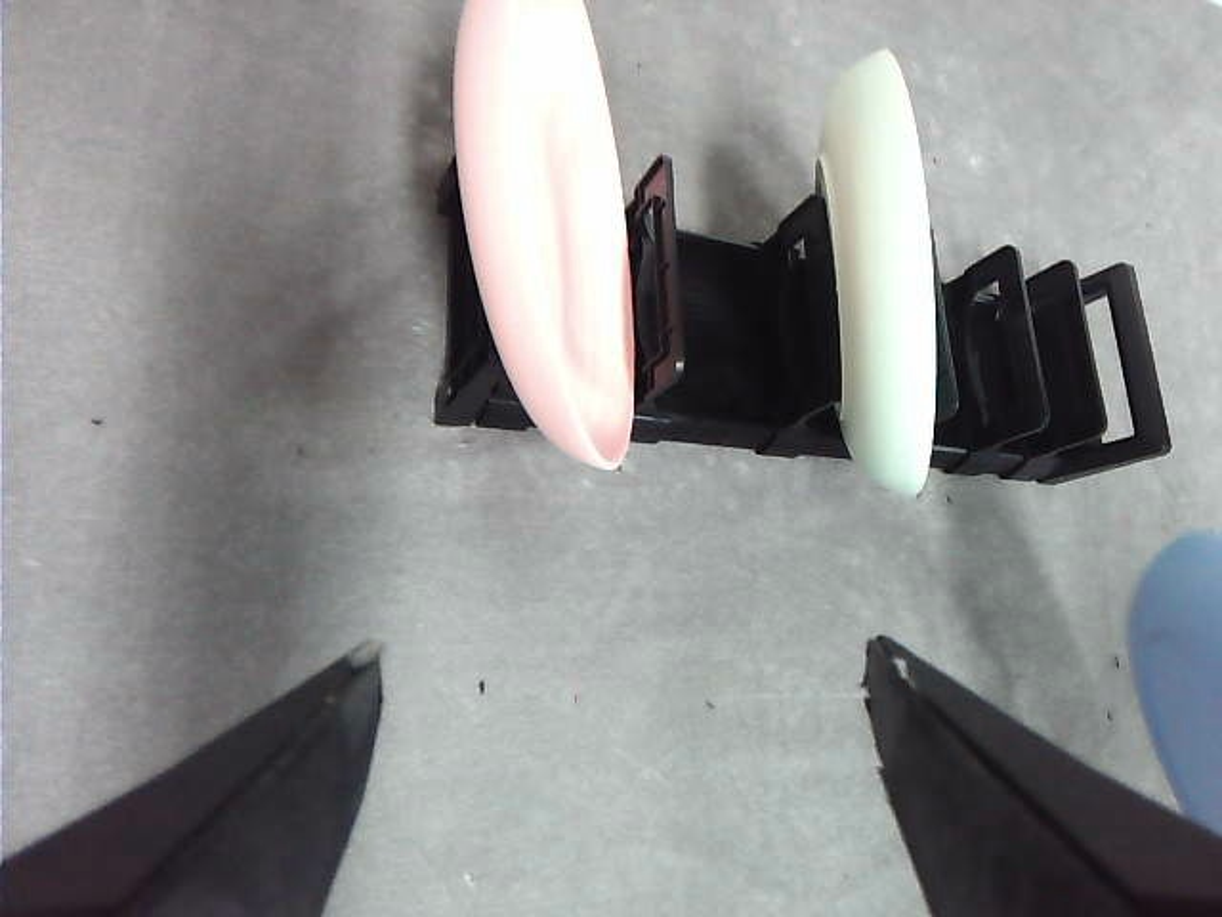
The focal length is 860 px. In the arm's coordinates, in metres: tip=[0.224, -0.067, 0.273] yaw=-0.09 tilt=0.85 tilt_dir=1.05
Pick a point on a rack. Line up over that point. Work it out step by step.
Rack: pixel (802, 365)
Going straight down, the gripper lands at: (354, 765)
Offset right in the picture ≈ 0.193 m
Offset up in the picture ≈ 0.193 m
Picture right, in the arm's axes = (cos(yaw), sin(yaw)) = (cos(-0.09), sin(-0.09)) = (0.996, -0.090)
Picture up, in the arm's axes = (-sin(yaw), cos(yaw)) = (0.090, 0.996)
Move = offset right × picture right + offset up × picture up = 0.193 × (0.996, -0.090) + 0.193 × (0.090, 0.996) = (0.210, 0.175) m
Target = tip + move = (0.224, -0.067) + (0.210, 0.175) = (0.434, 0.108) m
Distance to move = √(0.210² + 0.175²) = 0.273 m
Already lined up (within 0.02 m)? 0.273 ≥ 0.02, so no
